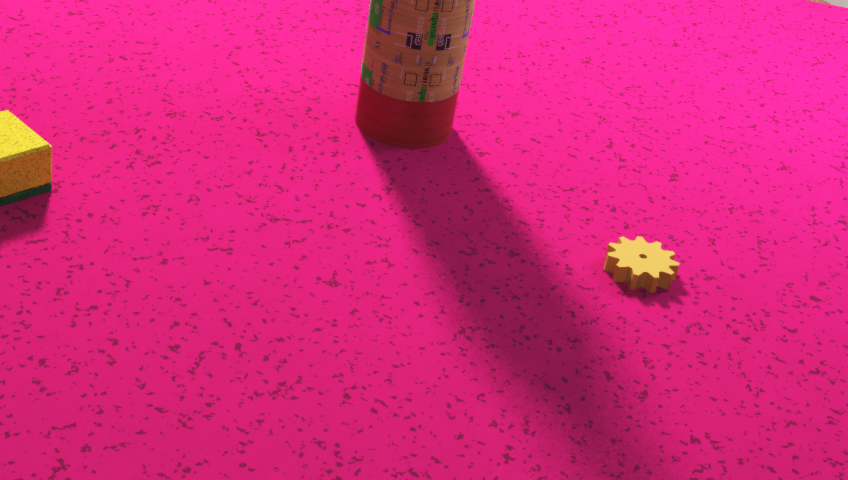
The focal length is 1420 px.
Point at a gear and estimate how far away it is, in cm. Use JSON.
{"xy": [641, 264], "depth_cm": 96.0}
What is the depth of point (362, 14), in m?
1.261
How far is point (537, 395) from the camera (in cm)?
84.6
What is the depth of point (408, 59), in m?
1.031
